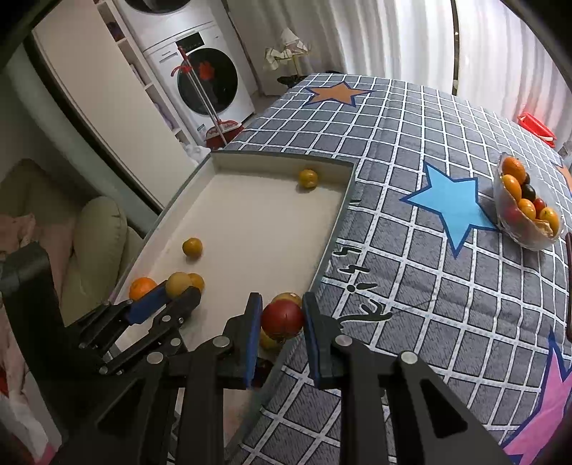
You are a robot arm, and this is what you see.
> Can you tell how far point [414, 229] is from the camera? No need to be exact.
19cm.
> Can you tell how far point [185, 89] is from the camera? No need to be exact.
95cm.
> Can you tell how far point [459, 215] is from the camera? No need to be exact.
18cm.
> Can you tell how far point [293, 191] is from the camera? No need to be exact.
25cm.
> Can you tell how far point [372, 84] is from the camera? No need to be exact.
37cm.
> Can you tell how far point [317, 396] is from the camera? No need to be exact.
14cm.
